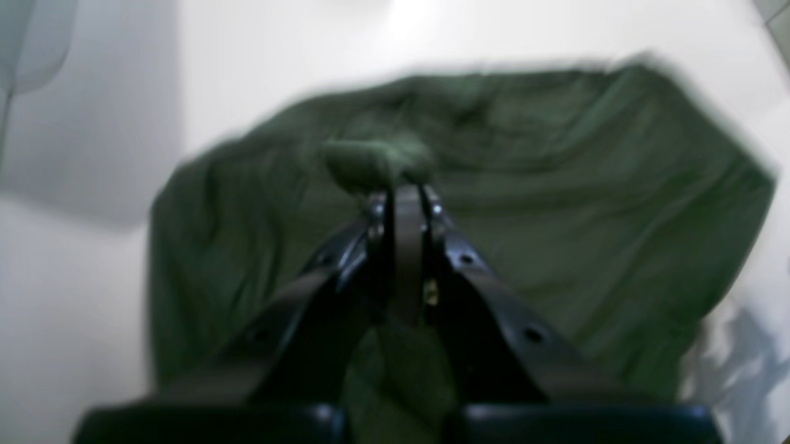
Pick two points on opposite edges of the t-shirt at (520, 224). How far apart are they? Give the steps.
Real size ≈ 60.9 cm
Opposite edges: (152, 214), (758, 232)
Apparent size = √((758 - 152)² + (232 - 214)²) = 606 px
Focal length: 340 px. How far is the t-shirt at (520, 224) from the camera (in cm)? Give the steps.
Depth = focal length · real size / apparent size = 340 · 60.9 / 606 = 34.2 cm
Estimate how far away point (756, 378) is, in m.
0.33
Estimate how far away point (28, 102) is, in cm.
31.2
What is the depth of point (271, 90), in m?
0.34
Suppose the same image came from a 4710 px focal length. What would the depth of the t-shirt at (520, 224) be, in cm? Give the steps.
Depth = focal length · real size / apparent size = 4710 · 60.9 / 606 = 473.3 cm
